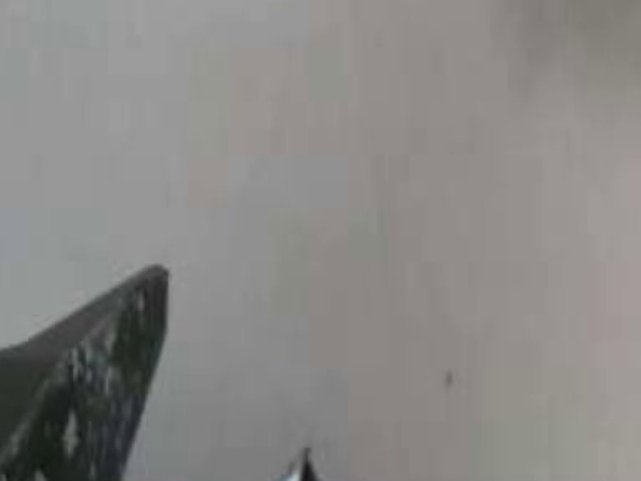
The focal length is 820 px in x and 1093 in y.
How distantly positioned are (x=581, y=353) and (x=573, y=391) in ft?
0.067

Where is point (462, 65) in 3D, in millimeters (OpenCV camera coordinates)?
(74, -67, 418)

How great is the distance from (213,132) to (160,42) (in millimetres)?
43

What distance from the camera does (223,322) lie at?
0.484 meters

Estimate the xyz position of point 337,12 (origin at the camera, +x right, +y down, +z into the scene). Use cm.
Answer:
(1.0, -8.6, 41.7)

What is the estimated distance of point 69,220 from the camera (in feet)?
1.555

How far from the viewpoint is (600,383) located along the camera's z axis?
0.469m

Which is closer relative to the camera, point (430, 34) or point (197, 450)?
point (430, 34)

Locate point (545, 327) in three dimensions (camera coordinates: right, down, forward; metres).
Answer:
(0.131, 0.038, 0.461)

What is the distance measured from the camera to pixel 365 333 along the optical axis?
476 millimetres

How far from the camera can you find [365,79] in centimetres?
42.6

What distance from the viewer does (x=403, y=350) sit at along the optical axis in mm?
477

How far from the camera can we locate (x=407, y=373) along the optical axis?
0.482 meters

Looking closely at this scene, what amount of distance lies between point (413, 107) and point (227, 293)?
136 mm

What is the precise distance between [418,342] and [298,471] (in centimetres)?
10.2

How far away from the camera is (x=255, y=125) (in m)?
0.442

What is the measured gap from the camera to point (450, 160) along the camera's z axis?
0.435 m

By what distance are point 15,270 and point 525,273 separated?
289 mm

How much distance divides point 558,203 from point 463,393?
0.106 m
